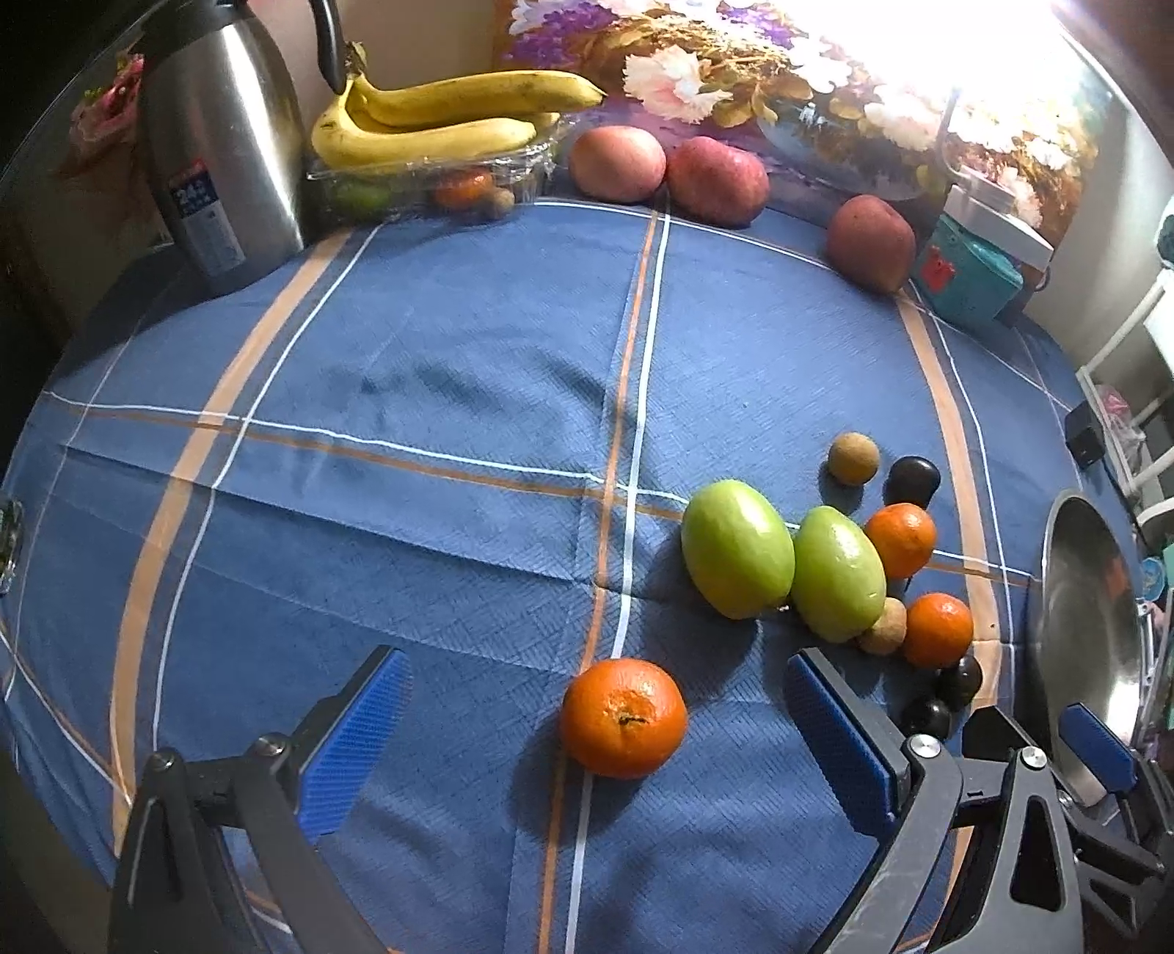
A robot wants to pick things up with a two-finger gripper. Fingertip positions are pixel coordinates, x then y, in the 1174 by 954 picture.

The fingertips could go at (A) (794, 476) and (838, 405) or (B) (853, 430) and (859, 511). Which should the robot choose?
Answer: B

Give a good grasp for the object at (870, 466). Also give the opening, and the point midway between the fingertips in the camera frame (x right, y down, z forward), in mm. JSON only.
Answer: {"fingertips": [[824, 504], [869, 433]], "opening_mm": 61, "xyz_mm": [124, -24, 193]}

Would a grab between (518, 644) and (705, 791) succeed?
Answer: Yes

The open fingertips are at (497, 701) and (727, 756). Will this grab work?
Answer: Yes

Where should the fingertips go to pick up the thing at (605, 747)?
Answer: [[591, 801], [646, 634]]

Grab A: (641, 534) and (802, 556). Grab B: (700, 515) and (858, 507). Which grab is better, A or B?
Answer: A

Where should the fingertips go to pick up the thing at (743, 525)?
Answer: [[619, 553], [819, 565]]

